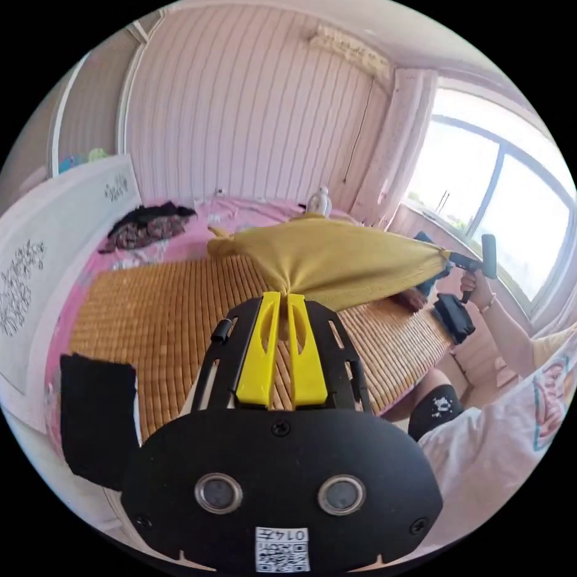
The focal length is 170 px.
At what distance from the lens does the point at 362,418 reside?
46mm

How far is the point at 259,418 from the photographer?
4.7 cm

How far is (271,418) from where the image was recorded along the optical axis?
1.87 inches

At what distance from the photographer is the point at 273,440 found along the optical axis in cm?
4.1

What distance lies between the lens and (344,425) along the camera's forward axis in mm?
45

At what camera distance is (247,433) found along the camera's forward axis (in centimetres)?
4.2

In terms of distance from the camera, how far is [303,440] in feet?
0.135

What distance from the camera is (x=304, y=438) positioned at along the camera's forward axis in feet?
0.136
